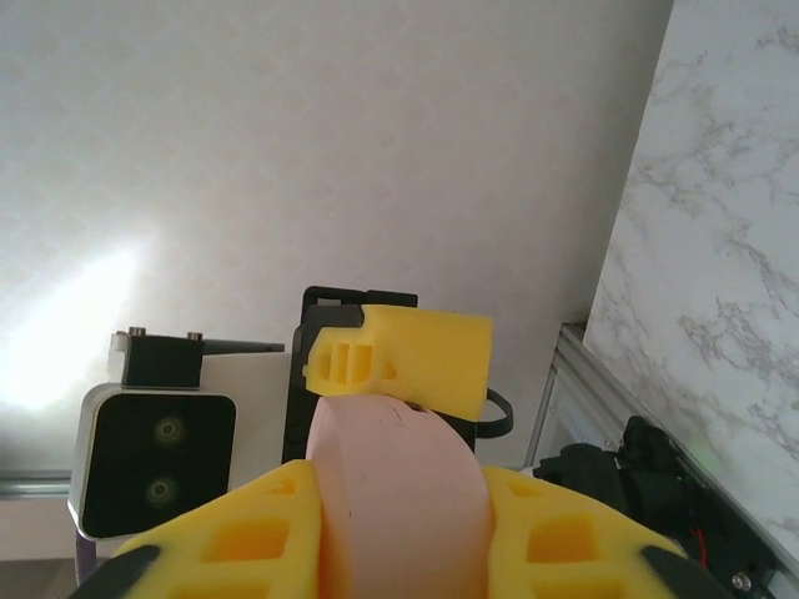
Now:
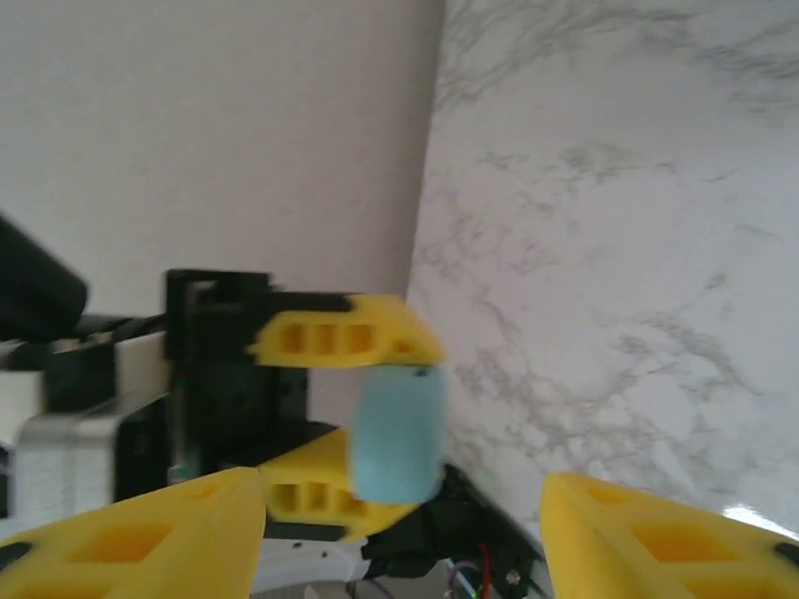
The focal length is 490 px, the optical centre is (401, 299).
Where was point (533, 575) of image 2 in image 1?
[771, 587]
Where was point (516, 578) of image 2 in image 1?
[746, 584]
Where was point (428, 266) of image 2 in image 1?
[651, 188]
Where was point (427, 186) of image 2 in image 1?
[660, 82]
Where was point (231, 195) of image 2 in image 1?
[419, 102]
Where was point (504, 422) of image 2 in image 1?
[752, 399]
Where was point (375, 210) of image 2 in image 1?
[582, 114]
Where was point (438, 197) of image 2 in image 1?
[677, 97]
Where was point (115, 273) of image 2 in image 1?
[304, 192]
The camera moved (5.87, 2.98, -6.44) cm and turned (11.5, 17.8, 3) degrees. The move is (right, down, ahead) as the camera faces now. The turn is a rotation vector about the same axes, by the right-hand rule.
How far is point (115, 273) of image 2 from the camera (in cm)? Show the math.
Same point in image 1: (304, 192)
Lens distortion: small
With the camera's turn undone = (304, 192) rotated by (-11.5, -17.8, -3) degrees = (130, 296)
Disparity in y = 296 − 273 = 23 px
Pixels from centre = 296 − 299 = -3 px
Depth = (focal length × move down − pixels from centre × move ahead) ÷ disparity = (490 × 2.98 − (-3) × (-6.44)) ÷ 23 = (1460.2 − 19.32) ÷ 23 = 1440.88 ÷ 23 = 62.6 cm
